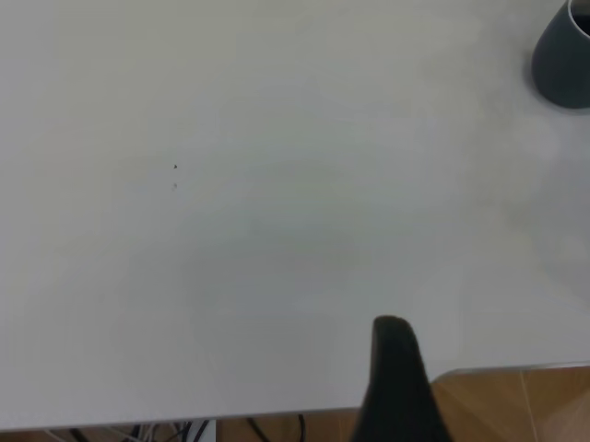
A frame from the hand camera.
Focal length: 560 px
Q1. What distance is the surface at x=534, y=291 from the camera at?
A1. 487 millimetres

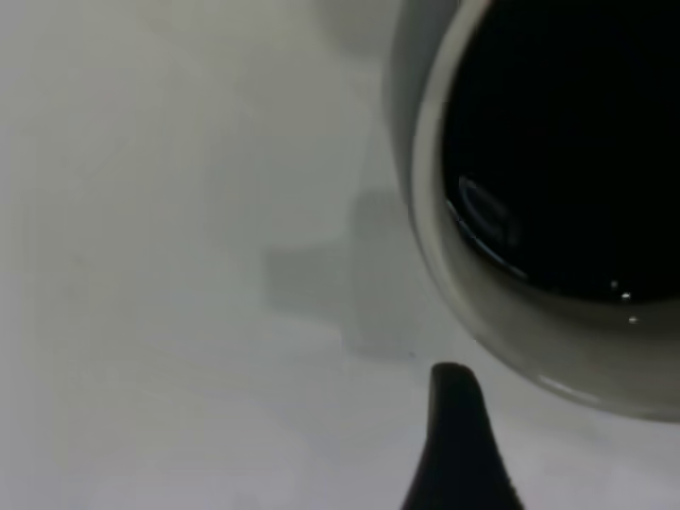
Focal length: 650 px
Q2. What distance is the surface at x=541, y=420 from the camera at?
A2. 230 millimetres

